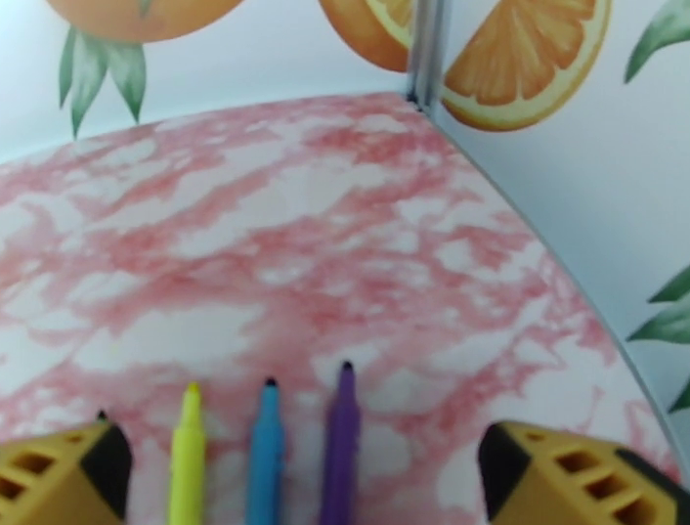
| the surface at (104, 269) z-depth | 23.2 cm |
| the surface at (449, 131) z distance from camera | 47.2 cm |
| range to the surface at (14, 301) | 20.4 cm |
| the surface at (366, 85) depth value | 46.7 cm |
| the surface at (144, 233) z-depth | 25.8 cm |
